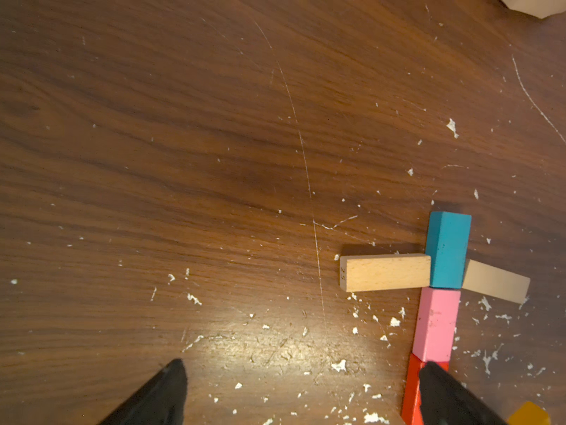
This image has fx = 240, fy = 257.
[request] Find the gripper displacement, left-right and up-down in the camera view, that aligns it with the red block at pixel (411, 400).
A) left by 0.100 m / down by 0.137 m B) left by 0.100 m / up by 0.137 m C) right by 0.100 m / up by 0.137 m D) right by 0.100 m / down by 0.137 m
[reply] D
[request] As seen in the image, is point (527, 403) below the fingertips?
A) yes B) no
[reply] A
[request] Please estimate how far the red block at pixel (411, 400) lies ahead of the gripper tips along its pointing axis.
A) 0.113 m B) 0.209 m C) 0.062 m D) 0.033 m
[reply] C
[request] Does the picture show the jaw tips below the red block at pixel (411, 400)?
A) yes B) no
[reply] B
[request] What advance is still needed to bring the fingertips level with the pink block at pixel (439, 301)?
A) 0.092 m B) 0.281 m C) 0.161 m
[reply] A
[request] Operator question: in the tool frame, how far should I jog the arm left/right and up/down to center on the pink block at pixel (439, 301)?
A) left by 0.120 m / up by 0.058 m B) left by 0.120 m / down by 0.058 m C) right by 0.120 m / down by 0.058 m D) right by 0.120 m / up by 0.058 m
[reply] C
